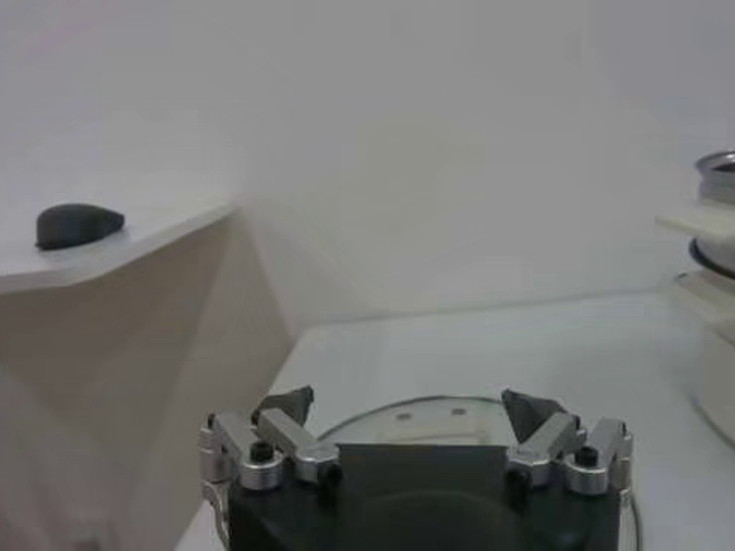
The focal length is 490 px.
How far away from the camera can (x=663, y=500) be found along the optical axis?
1.155 feet

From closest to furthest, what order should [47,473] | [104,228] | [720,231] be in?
[720,231] → [104,228] → [47,473]

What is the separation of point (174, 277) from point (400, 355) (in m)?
0.381

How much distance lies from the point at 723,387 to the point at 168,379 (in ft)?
2.551

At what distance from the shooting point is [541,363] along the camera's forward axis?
56.5 cm

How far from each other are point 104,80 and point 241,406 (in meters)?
0.534

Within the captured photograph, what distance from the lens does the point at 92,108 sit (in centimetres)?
69.7

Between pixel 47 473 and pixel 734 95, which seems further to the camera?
pixel 47 473

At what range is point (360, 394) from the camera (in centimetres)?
56.3

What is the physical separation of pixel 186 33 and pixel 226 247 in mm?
293

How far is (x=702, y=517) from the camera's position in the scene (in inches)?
13.12

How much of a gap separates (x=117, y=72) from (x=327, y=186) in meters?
0.318

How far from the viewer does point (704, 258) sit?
0.379m

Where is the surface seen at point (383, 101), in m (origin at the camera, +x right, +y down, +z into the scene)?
(0.023, -0.235, 0.664)

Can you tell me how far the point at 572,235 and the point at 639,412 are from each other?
0.317 metres

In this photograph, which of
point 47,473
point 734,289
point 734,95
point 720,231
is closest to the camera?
point 720,231

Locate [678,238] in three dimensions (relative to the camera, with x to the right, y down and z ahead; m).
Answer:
(0.453, -0.053, 0.691)

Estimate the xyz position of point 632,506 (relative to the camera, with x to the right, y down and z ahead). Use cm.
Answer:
(19.5, 17.0, 34.9)

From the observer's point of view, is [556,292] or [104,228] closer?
[104,228]

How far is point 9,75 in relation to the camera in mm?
690

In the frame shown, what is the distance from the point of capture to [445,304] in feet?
2.462

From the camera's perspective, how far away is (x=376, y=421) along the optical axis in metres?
0.502

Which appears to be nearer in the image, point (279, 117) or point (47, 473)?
point (279, 117)
